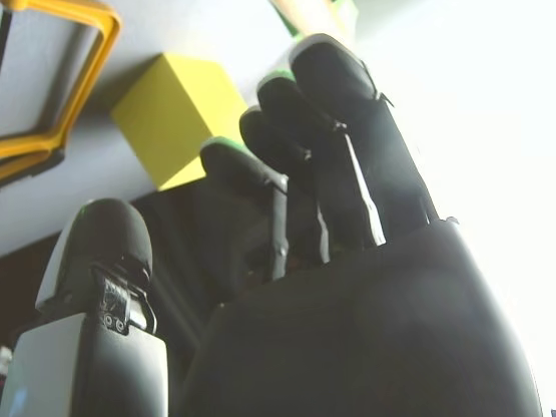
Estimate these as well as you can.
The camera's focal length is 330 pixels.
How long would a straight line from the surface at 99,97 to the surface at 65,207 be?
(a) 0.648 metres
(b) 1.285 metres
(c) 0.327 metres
(c)
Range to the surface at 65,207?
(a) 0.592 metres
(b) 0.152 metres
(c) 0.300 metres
(a)
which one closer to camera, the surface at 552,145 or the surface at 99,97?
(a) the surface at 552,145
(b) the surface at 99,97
(b)
